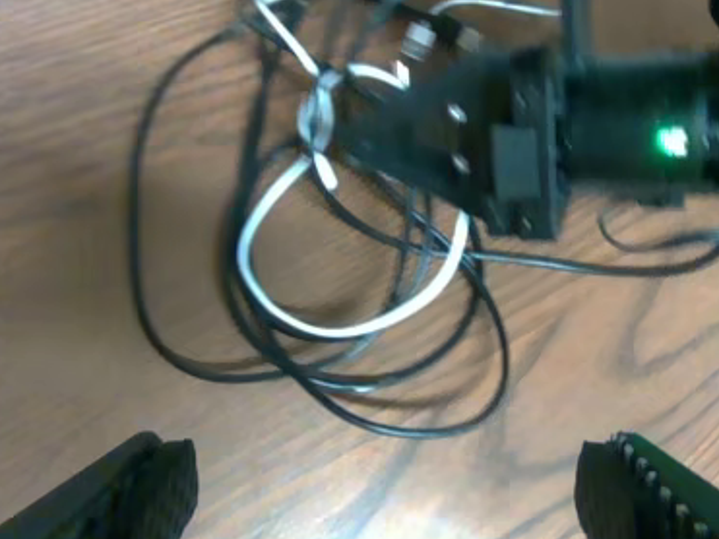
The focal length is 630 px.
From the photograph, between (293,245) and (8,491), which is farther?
(293,245)

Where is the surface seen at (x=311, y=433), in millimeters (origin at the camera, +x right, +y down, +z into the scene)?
(-23, 80, 313)

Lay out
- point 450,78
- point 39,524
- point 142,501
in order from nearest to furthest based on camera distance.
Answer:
point 39,524
point 142,501
point 450,78

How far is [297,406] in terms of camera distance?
0.316 m

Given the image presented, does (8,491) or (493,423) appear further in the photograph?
(493,423)

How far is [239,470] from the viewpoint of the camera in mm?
303

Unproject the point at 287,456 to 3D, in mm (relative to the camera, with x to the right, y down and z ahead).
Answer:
(-34, 90, 308)

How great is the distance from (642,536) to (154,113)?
0.332 m

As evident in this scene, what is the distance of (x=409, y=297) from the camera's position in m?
0.341

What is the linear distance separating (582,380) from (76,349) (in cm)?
26.2

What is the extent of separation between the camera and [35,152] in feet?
1.097

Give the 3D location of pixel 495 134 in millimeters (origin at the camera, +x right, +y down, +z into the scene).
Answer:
(50, -49, 227)

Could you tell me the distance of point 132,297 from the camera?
1.048 ft

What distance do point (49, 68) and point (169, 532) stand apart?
1.067ft

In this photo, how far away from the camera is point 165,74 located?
1.185 feet

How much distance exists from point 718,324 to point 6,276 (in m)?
0.394

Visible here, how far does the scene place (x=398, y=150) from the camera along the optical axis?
283 millimetres

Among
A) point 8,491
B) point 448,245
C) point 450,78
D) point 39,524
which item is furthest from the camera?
point 448,245

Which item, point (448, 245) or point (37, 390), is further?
point (448, 245)

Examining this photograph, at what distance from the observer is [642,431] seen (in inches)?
13.44

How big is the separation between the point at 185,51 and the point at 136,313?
0.157 metres

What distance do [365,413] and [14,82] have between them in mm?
259

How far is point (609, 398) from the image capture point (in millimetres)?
344
